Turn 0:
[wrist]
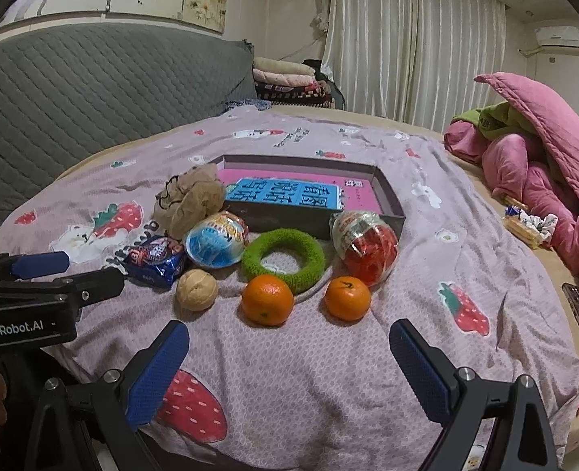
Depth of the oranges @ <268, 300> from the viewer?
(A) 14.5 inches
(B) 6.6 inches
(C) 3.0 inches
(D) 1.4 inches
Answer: B
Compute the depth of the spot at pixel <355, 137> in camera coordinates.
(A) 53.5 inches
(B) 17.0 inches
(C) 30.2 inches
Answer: C
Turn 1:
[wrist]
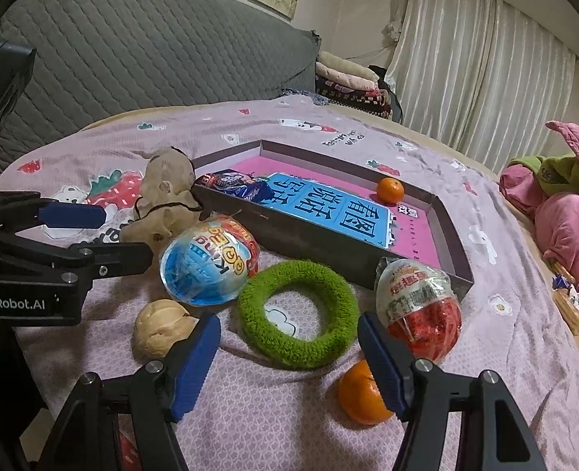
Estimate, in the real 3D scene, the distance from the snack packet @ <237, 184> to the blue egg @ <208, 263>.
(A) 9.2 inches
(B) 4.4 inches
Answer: B
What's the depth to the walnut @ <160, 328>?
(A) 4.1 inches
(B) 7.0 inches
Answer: A
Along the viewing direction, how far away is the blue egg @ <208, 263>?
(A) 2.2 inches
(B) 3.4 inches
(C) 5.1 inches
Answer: C
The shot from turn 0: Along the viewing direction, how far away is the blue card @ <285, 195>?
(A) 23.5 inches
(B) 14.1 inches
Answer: B
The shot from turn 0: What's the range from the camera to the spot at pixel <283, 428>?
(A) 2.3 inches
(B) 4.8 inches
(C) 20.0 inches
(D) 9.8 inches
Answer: B
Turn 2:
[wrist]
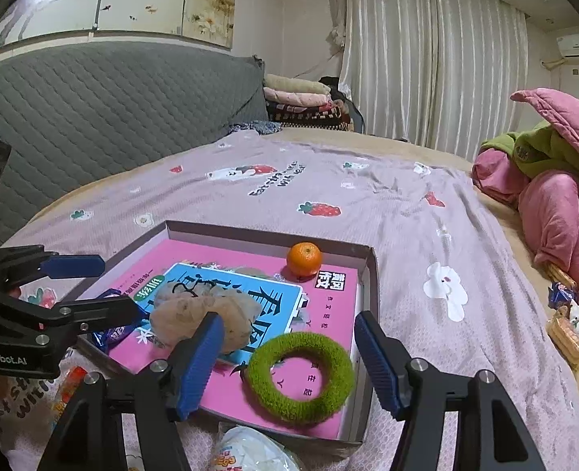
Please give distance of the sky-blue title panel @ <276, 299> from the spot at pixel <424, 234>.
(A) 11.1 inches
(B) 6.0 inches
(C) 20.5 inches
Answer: A
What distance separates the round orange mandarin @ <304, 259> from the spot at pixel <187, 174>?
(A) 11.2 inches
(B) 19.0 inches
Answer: B
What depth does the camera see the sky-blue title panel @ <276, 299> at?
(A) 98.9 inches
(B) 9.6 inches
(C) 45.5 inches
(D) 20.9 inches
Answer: B
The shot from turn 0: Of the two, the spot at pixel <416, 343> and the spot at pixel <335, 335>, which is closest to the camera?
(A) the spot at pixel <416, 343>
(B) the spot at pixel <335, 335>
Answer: A
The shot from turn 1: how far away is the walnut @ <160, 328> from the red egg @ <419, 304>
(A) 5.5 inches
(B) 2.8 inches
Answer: A
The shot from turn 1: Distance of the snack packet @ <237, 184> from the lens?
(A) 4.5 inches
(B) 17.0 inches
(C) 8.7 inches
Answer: C
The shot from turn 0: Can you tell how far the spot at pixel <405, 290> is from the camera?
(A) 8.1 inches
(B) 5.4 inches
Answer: A
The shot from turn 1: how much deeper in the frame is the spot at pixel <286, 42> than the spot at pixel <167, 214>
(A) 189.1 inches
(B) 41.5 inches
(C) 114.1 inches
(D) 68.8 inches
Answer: B
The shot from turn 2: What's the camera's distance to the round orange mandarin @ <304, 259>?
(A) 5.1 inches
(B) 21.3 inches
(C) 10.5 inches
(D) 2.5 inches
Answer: C
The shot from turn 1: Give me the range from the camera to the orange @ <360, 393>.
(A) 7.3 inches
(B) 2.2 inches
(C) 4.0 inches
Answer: C
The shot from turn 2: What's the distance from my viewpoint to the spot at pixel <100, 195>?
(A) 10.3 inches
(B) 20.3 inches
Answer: B
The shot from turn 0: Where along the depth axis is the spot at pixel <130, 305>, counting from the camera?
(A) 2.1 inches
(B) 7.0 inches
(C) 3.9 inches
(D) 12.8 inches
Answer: B
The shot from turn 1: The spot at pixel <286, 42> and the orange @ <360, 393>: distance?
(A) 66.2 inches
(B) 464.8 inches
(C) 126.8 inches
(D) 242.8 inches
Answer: A
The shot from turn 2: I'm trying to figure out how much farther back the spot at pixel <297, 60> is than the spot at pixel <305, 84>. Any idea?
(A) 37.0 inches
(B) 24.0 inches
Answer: B
